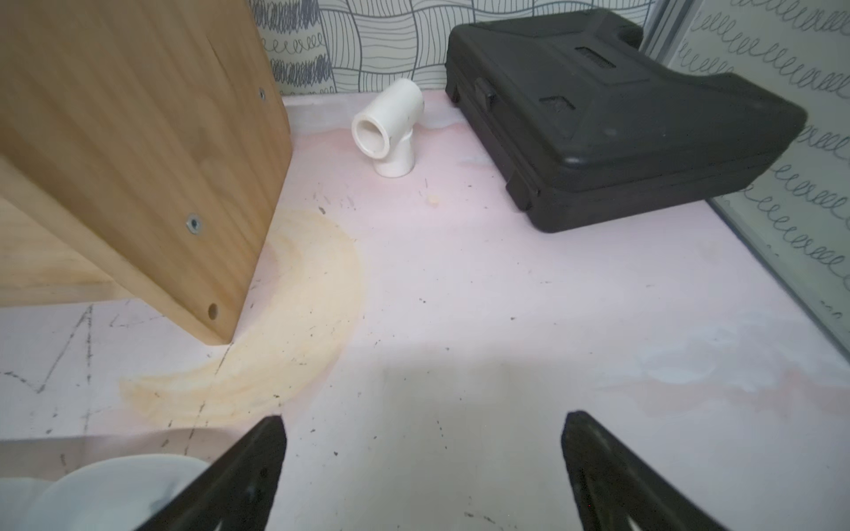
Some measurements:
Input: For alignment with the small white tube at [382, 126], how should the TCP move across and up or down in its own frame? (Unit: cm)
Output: In the gripper frame, pointing the fingers straight at the small white tube at [382, 126] calls for a shift of 2.9 cm left and 7.2 cm up.
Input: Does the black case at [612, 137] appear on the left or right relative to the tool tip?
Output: In this image, the black case at [612, 137] sits on the gripper's right.
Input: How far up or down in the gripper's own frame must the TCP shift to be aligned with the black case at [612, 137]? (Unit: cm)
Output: The gripper's vertical error to the black case at [612, 137], expressed in its own frame, is 6.9 cm up.
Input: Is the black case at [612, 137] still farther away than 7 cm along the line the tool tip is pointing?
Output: Yes
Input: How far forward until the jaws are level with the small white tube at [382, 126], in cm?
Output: Only counting the approach direction, the small white tube at [382, 126] is forward of the fingertip plane by 16.8 cm.
